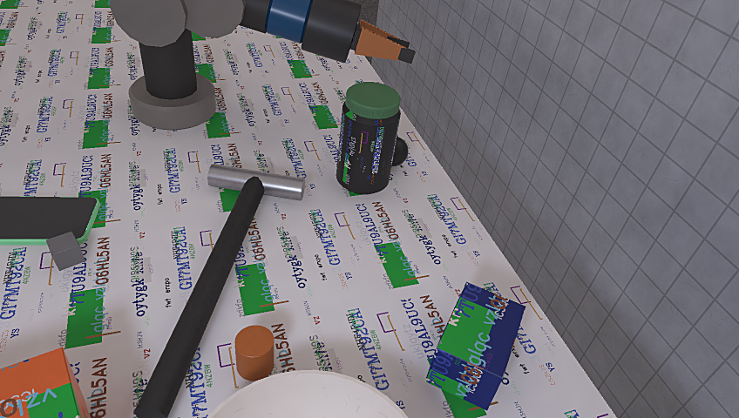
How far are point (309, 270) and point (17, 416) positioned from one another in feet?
0.926

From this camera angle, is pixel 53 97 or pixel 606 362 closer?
pixel 53 97

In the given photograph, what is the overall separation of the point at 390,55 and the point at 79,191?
39.5 centimetres

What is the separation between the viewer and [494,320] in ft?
1.570

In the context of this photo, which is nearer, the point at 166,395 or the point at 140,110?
the point at 166,395

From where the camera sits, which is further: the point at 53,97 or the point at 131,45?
the point at 131,45

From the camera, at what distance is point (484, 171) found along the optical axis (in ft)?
3.824

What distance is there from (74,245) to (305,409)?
28.2 centimetres

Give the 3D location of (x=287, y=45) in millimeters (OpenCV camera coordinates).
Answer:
(-146, -289, 967)

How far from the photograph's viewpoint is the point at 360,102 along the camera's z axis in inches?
23.49

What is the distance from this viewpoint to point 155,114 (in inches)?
27.95

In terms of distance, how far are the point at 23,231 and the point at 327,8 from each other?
41.1 centimetres

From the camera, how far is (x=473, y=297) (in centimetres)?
49.7

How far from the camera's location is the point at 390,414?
1.337 feet

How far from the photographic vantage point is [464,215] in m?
0.664

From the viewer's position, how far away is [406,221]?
0.643m

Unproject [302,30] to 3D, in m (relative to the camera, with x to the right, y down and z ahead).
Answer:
(-0.081, -0.218, 0.666)

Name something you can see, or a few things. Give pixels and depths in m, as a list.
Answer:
- jar [368, 137]: 0.611 m
- cylinder [254, 353]: 0.444 m
- hammer [211, 280]: 0.510 m
- box [476, 346]: 0.456 m
